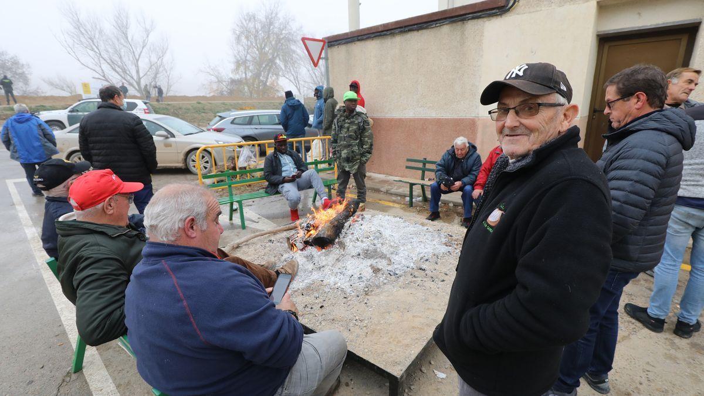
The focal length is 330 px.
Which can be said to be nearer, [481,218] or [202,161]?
[481,218]

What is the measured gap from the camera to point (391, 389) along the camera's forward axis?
7.33 ft

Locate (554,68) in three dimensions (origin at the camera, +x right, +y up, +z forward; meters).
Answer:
(0.73, 0.47, 1.20)

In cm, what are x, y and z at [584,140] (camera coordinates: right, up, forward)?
(398, 98, 567)

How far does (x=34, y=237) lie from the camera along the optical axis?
5285 mm

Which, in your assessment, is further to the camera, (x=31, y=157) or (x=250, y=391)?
(x=31, y=157)

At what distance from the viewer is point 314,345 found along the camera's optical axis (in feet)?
6.72

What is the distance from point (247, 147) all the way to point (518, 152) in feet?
21.2

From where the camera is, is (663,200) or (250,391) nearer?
(250,391)

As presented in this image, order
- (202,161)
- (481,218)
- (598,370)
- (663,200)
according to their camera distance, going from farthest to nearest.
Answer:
(202,161) → (598,370) → (663,200) → (481,218)

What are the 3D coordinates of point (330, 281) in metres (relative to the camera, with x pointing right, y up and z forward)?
(-0.23, -0.86, 3.41)

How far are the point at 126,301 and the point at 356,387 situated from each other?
1.65 m

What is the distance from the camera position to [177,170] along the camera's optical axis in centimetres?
1023

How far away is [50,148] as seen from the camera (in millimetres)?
7102

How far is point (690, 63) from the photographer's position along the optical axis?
444 cm

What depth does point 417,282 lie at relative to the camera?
3361mm

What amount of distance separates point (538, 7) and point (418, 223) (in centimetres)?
423

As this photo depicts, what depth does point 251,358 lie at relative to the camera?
1489mm

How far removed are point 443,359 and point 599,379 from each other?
104 centimetres

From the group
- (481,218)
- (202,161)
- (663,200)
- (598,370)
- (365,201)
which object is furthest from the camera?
(202,161)

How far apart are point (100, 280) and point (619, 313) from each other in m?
4.17

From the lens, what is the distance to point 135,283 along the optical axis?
5.03 ft

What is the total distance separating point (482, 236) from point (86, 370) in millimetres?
3191
